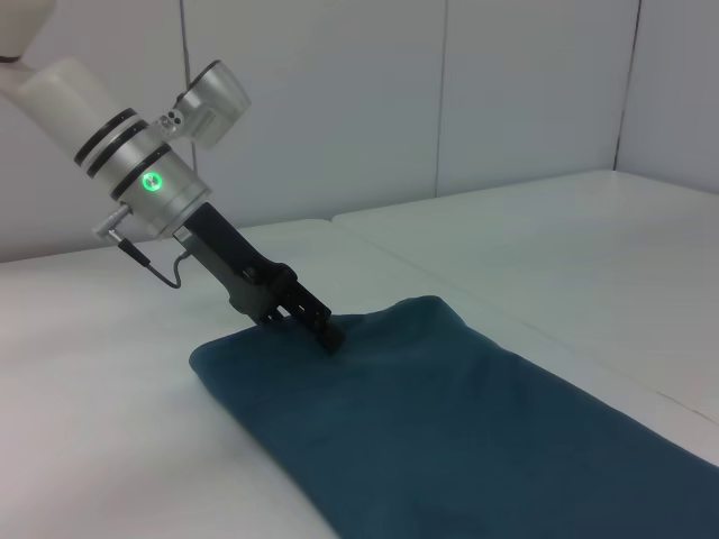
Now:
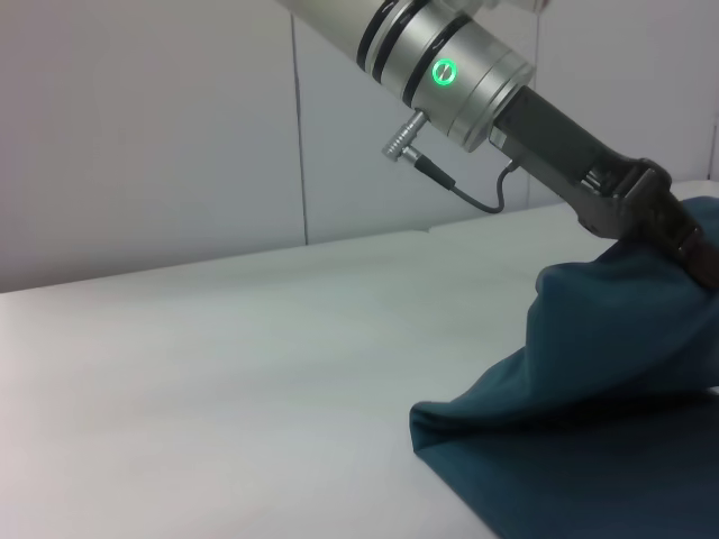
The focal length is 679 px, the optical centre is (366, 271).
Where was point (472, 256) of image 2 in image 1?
[374, 249]
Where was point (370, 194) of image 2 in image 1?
[270, 180]
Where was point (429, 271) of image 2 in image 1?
[328, 265]
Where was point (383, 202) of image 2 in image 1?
[285, 189]
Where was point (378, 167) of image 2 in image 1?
[278, 152]
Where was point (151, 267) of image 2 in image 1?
[20, 257]
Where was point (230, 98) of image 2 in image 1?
[110, 71]
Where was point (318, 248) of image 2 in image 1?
hidden
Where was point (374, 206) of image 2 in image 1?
[275, 192]
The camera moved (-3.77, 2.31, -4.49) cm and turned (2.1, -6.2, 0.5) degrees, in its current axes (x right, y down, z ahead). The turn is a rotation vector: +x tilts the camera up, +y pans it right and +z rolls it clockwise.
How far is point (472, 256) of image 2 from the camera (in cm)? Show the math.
In image 1: (374, 249)
Lens distortion: small
With the camera's turn undone = (374, 249) rotated by (-2.1, 6.2, -0.5) degrees = (448, 273)
Disparity in x = 448 - 472 = -24 px
Pixels from centre = 448 - 366 = 82 px
Depth = (focal length * move right - pixels from centre * move ahead) / disparity = (679 * (-3.77) - 82 * (-4.49)) / (-24) = (-2559.83 - (-368.18)) / (-24) = -2191.65 / (-24) = 91.3 cm
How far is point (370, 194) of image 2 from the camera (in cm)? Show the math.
In image 1: (270, 180)
Lens distortion: small
With the camera's turn undone = (270, 180) rotated by (-2.1, 6.2, -0.5) degrees = (344, 206)
Disparity in x = 344 - 370 = -26 px
Pixels from centre = 344 - 366 = -22 px
Depth = (focal length * move right - pixels from centre * move ahead) / disparity = (679 * (-3.77) - (-22) * (-4.49)) / (-26) = (-2559.83 - 98.78) / (-26) = -2658.61 / (-26) = 102.3 cm
